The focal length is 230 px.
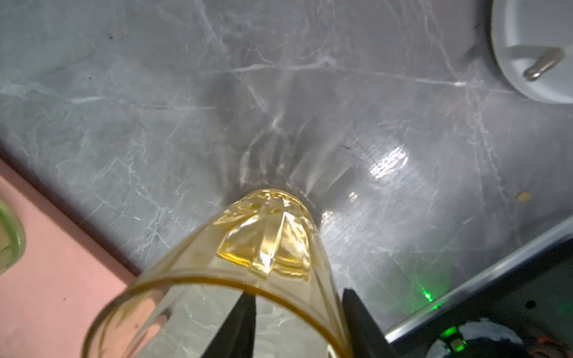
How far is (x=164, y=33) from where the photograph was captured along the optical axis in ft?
0.412

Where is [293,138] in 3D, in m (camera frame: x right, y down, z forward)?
(0.004, -0.023, 0.135)

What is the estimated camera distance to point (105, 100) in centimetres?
13.9

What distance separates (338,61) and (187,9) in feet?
0.280

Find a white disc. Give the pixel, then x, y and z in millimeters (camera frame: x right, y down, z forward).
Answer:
(553, 47), at (106, -49, 85)

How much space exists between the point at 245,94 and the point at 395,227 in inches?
4.76

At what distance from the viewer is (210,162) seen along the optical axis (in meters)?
0.144

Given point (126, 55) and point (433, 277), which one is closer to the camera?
point (126, 55)

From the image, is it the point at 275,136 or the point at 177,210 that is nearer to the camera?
the point at 275,136

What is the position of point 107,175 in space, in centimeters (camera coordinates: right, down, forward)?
(-11.9, -0.3, 15.3)

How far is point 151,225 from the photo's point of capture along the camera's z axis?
161 mm

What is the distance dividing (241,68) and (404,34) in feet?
0.288

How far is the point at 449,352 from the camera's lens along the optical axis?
0.500ft

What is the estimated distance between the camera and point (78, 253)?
0.171 metres

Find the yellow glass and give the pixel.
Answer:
[263,242]

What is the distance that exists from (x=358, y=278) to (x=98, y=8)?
0.219 m

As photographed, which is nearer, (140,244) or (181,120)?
(181,120)

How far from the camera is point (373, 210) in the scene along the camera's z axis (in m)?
0.143

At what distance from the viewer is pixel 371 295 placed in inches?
6.32
